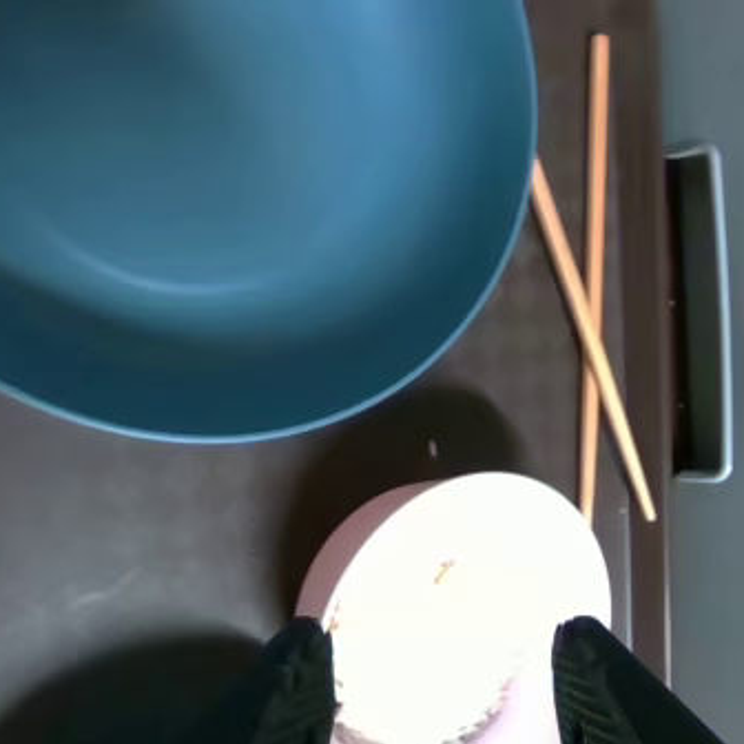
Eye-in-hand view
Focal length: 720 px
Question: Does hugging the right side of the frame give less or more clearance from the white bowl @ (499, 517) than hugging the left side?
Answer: less

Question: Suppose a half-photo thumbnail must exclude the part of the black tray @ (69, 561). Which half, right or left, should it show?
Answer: right

